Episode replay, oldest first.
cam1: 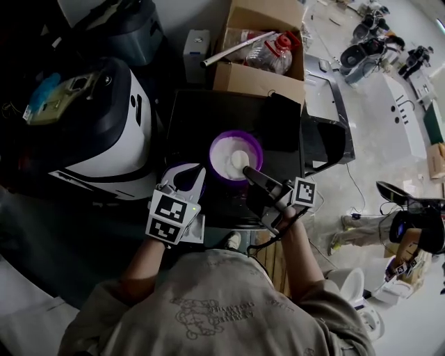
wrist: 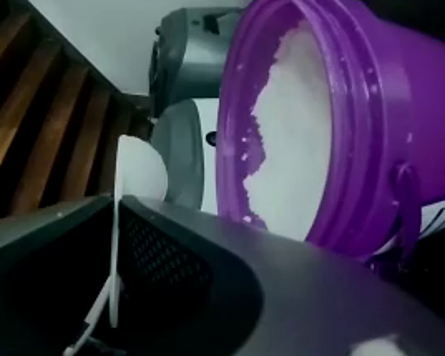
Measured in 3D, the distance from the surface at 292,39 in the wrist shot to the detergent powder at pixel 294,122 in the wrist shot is 6.4 cm.
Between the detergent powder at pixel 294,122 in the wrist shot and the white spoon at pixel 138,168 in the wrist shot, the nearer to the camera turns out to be the white spoon.
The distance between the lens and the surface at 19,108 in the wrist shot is 95.4 cm.
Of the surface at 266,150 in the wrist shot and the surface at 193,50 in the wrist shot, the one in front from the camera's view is the surface at 266,150 in the wrist shot.
